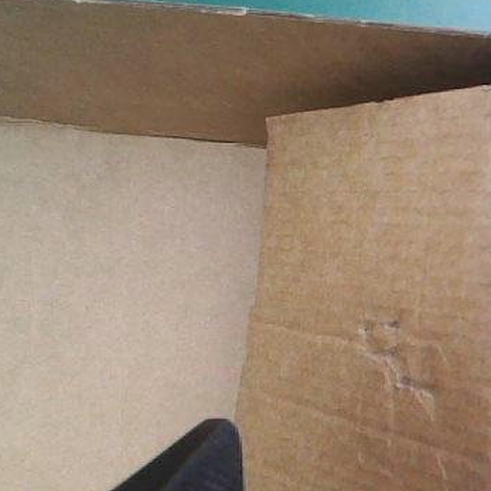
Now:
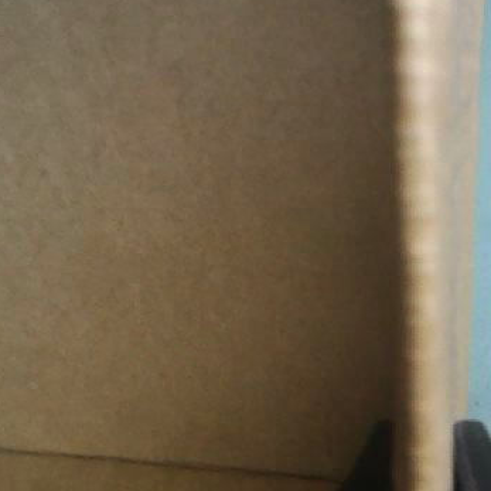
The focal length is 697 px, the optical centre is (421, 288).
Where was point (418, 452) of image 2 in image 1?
moved
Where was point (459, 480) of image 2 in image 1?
on the gripper
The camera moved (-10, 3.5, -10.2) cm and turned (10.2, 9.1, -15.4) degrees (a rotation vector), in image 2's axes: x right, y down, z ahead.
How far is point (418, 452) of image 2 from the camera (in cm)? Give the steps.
Same point in image 1: it moved, so can't triangulate
Depth: about 8.7 cm
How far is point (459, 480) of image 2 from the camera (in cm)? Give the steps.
Same point in image 1: it moves with the camera, so can't triangulate
Depth: about 9.6 cm
